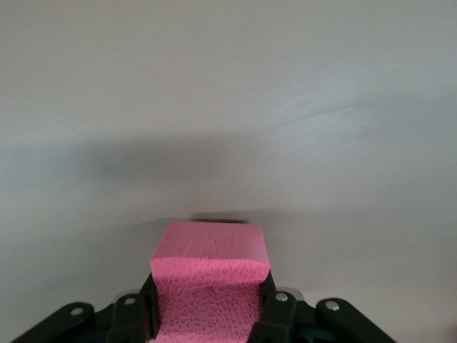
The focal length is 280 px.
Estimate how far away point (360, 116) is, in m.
0.194
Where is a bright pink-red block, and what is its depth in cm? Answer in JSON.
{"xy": [210, 267], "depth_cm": 12.9}
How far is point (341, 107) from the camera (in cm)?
19.3
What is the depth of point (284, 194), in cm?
20.0
